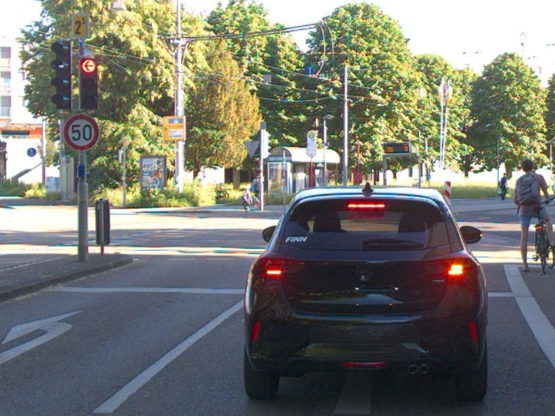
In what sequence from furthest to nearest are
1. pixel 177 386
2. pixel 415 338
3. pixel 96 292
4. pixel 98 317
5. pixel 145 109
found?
pixel 145 109 → pixel 96 292 → pixel 98 317 → pixel 177 386 → pixel 415 338

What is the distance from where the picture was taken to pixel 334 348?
6.85 meters

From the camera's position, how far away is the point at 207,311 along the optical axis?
40.5 feet

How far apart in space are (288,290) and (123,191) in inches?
2218

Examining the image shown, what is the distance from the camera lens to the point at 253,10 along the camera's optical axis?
253 feet

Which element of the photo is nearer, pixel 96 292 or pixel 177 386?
pixel 177 386

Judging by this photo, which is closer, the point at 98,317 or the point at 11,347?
the point at 11,347

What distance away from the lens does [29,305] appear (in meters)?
13.0

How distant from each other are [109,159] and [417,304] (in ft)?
180

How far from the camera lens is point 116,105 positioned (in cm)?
6190

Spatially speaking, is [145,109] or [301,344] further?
[145,109]

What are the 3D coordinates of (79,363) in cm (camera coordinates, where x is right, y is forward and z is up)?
(-160, 893, -121)

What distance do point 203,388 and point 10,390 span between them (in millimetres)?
1348

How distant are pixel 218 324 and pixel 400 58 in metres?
66.3

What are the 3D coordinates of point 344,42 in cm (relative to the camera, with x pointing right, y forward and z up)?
(464, 7371, 1101)

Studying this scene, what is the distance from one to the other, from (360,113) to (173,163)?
17138mm

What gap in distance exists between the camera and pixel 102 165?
6105 centimetres

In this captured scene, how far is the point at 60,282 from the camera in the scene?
49.8 ft

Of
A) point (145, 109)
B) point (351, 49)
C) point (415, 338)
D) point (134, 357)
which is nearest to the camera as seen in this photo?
point (415, 338)

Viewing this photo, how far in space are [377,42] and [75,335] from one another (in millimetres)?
65383

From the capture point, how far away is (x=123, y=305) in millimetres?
12863

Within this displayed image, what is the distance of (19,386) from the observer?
7.96 m

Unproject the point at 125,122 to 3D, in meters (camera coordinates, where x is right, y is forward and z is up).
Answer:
(-8.71, 62.96, 4.75)
